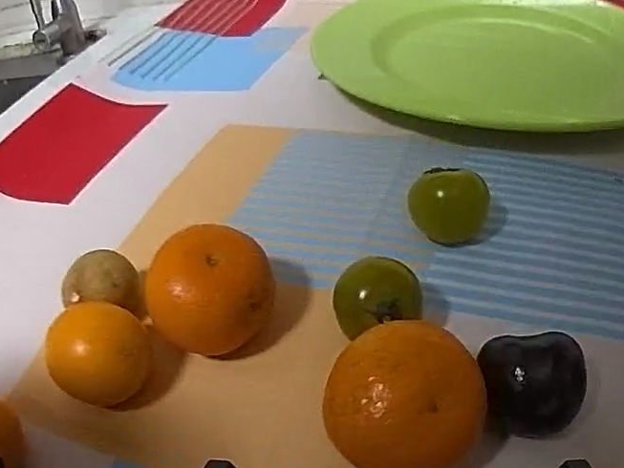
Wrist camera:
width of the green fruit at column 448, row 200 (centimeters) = 2.9
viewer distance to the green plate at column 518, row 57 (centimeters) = 31.7
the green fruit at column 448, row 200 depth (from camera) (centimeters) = 20.1
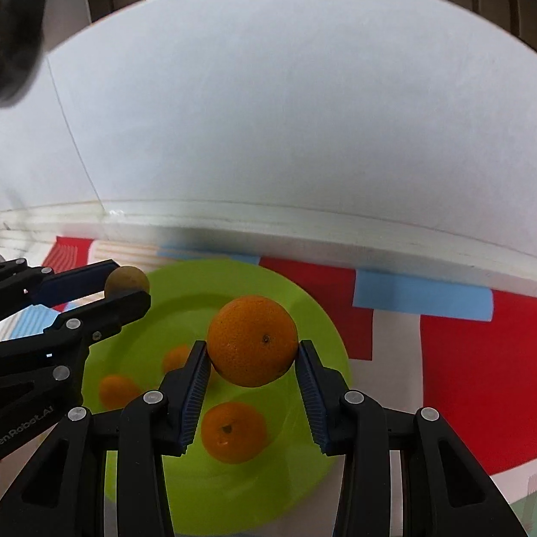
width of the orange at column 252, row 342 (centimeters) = 3.7
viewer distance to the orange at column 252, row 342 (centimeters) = 9.6
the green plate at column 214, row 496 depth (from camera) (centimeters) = 12.2
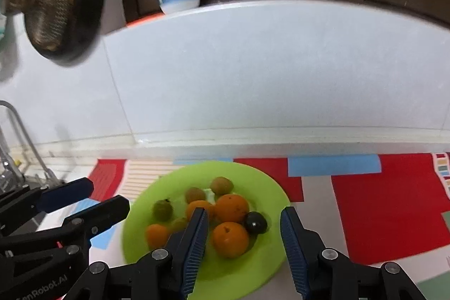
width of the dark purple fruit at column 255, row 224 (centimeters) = 2.6
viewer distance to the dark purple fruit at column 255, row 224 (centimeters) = 23.3
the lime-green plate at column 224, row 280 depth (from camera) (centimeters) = 19.9
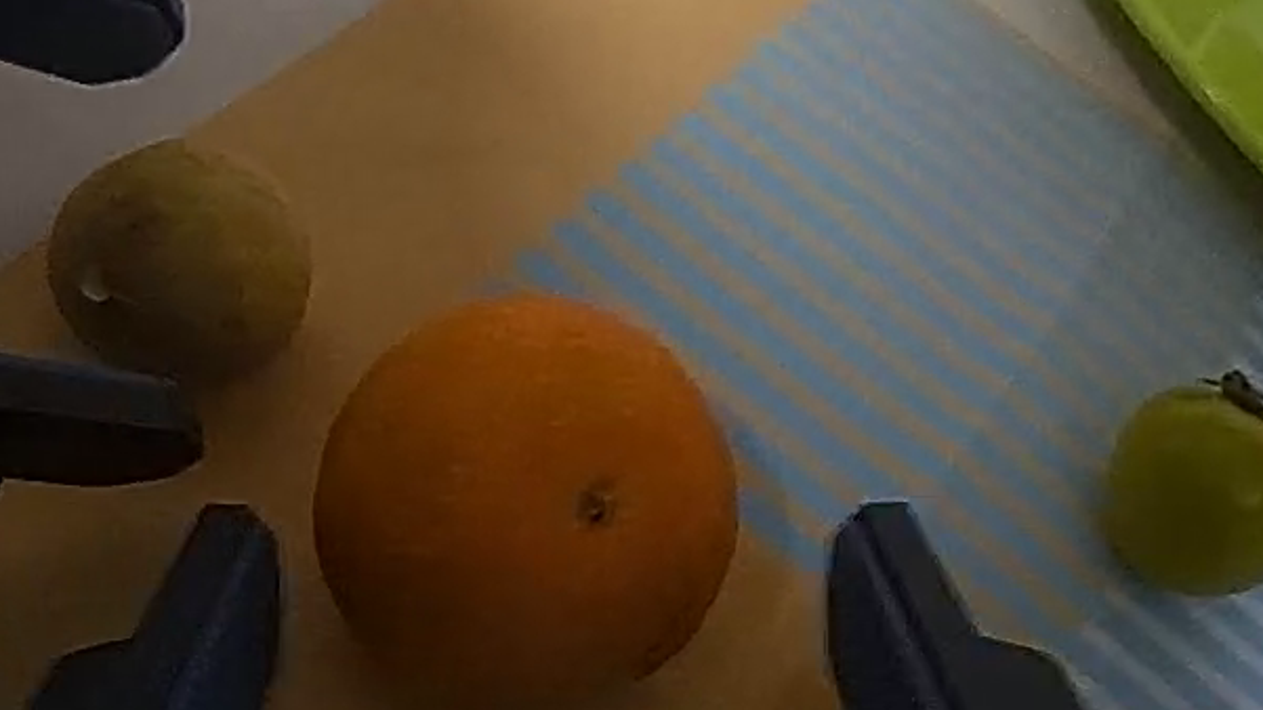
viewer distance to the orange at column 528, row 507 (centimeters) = 11.0
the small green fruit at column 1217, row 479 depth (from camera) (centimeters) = 13.8
